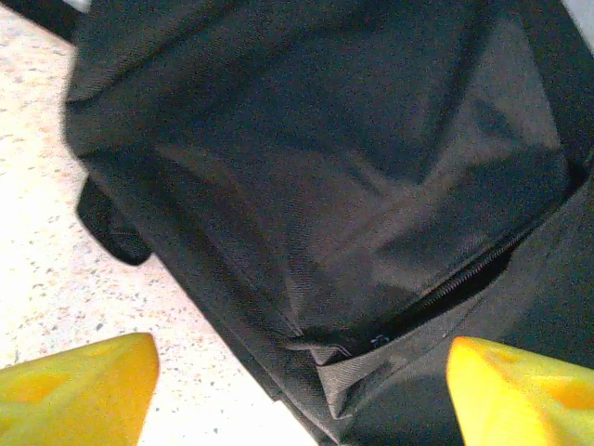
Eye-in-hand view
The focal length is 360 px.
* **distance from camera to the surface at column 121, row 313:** 22.0 centimetres
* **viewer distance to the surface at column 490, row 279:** 18.8 centimetres
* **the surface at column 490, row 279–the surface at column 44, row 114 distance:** 27.8 centimetres
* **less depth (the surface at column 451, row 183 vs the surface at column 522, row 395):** the surface at column 522, row 395
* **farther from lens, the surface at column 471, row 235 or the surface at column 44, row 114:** the surface at column 44, row 114
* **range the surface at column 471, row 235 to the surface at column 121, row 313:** 20.6 centimetres
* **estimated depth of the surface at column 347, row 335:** 18.2 centimetres
